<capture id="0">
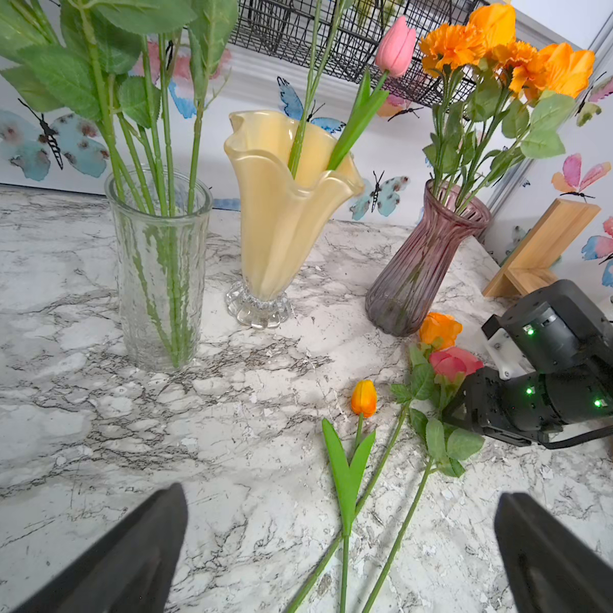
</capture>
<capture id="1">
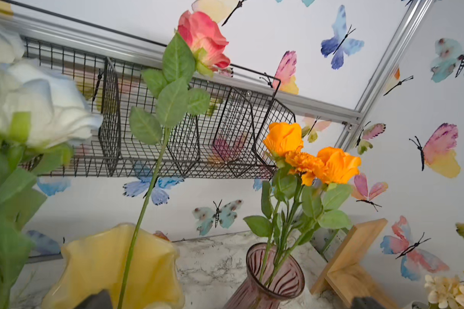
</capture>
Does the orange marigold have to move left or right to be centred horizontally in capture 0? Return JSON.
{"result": "left"}

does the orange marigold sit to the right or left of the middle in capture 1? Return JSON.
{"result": "right"}

